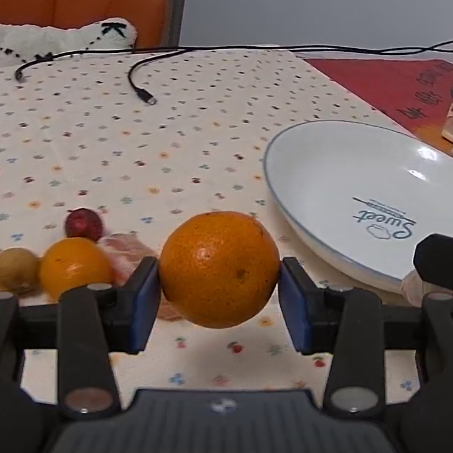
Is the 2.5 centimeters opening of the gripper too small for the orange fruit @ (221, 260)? Yes
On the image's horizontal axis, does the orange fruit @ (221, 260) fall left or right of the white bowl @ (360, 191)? Left
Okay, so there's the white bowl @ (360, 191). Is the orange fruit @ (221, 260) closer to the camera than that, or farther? Closer
